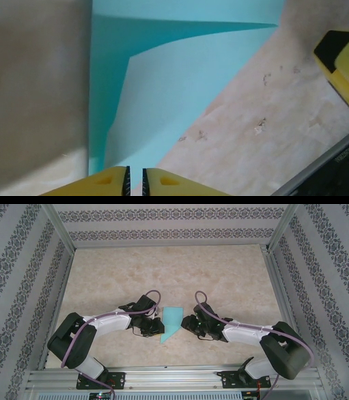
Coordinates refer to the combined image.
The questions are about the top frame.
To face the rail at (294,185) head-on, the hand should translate 175 millimeters right and 161 millimeters down.
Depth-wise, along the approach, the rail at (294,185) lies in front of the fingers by 148 millimeters.
